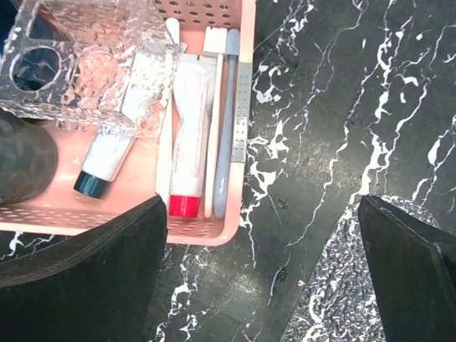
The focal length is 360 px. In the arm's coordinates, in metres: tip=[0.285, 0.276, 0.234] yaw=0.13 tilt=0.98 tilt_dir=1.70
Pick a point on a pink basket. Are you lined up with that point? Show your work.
Pink basket: pixel (204, 2)
Going straight down, the gripper lands at: (258, 196)
Gap right in the image ≈ -0.044 m
Gap up in the image ≈ 0.167 m
Image right, in the arm's axes = (cos(yaw), sin(yaw)) = (cos(0.13), sin(0.13)) = (0.992, 0.130)
Image up, in the arm's axes = (-sin(yaw), cos(yaw)) = (-0.130, 0.992)
Move = gap right × image right + gap up × image up = -0.044 × (0.992, 0.130) + 0.167 × (-0.130, 0.992) = (-0.065, 0.160) m
Goal = tip + move = (0.285, 0.276) + (-0.065, 0.160) = (0.220, 0.436) m
Distance to move = √((-0.065)² + 0.160²) = 0.173 m
Lined up (within 0.02 m)? 0.173 ≥ 0.02, so no
